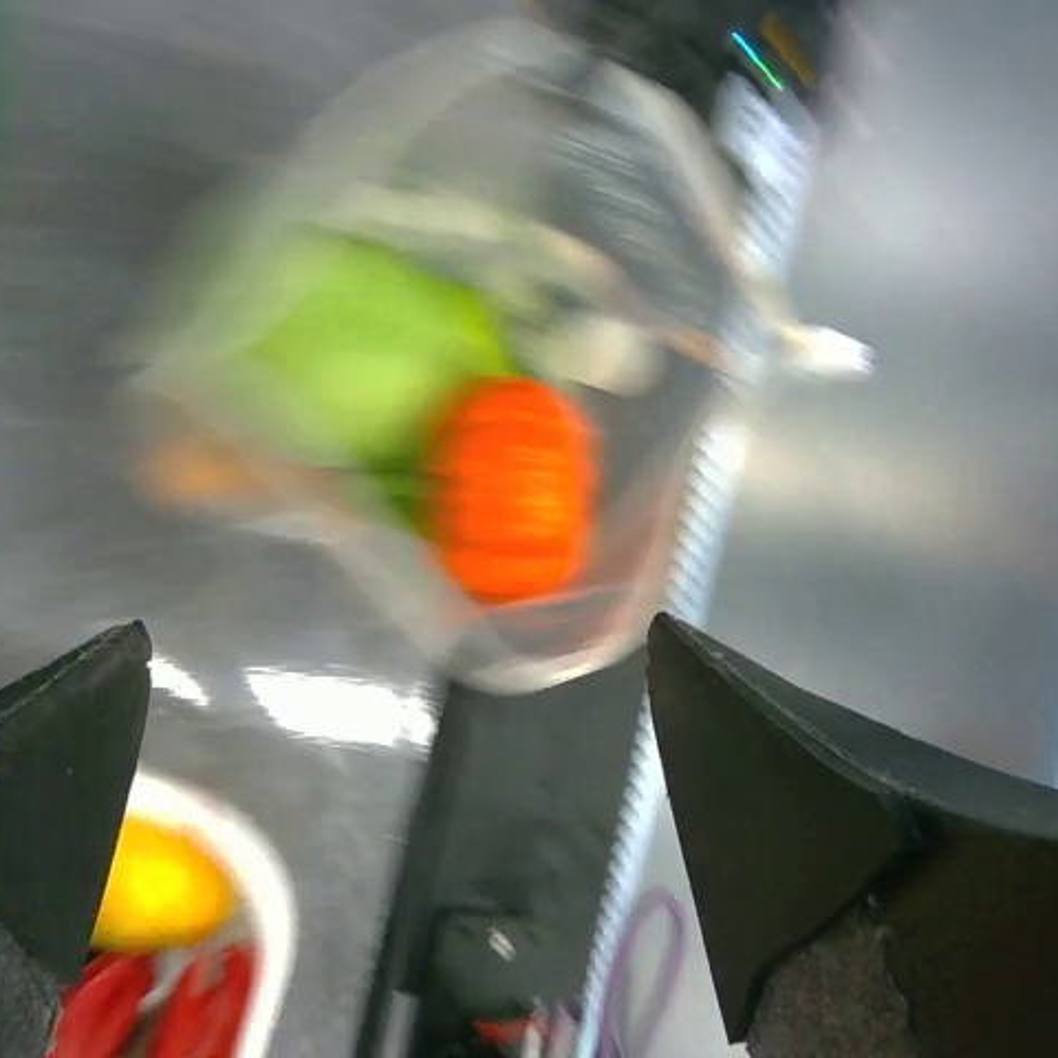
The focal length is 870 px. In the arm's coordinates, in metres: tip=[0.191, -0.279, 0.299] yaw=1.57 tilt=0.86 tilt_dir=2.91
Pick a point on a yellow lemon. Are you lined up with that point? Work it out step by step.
Yellow lemon: pixel (168, 893)
Spot straight below the gripper: (251, 543)
Gap right in the picture ≈ -0.044 m
Gap up in the picture ≈ -0.145 m
Picture right, in the arm's axes = (cos(yaw), sin(yaw)) = (cos(1.57), sin(1.57)) = (0.001, 1.000)
Picture up, in the arm's axes = (-sin(yaw), cos(yaw)) = (-1.000, 0.001)
Move = gap right · picture right + gap up · picture up = -0.044 · (0.001, 1.000) + (-0.145) · (-1.000, 0.001) = (0.145, -0.044) m
New position = tip + move = (0.191, -0.279) + (0.145, -0.044) = (0.336, -0.323) m
Distance to move = √(0.145² + (-0.044)²) = 0.152 m
Lined up (within 0.02 m)? 0.152 ≥ 0.02, so no
